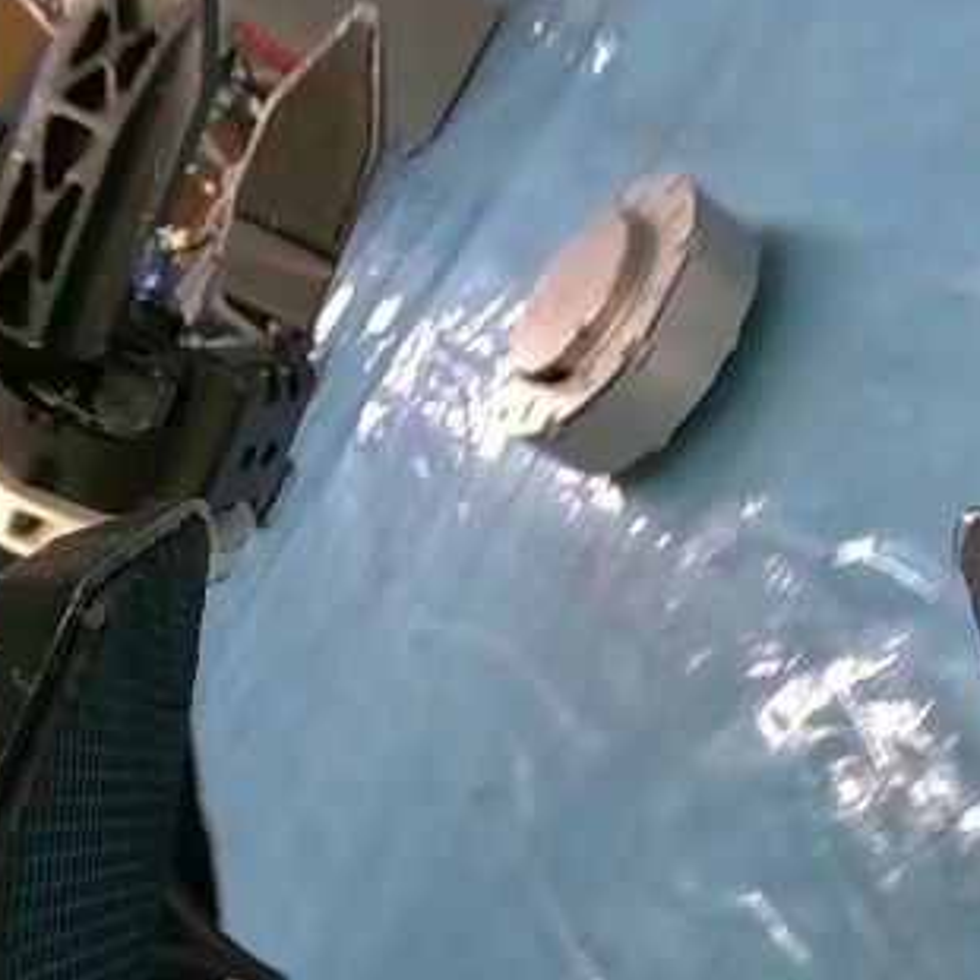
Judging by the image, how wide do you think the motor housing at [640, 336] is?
The breadth of the motor housing at [640, 336] is about 8.7 cm.
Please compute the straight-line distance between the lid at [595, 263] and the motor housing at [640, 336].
Measured point to point, the lid at [595, 263] and the motor housing at [640, 336] are 4.0 cm apart.
